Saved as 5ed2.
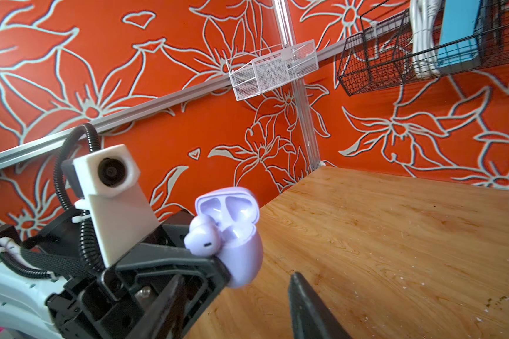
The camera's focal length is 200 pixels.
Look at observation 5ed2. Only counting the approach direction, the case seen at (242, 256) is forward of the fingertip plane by 8 millimeters.
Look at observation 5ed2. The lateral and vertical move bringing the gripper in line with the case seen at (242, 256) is 3 millimeters to the right and 7 millimeters up.
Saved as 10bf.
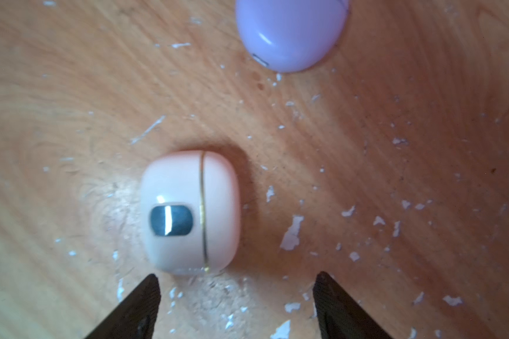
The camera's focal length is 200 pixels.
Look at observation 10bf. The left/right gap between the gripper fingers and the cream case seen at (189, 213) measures 19 millimeters to the left.
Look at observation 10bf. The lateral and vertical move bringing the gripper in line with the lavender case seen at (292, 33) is 24 millimeters to the right and 98 millimeters up.
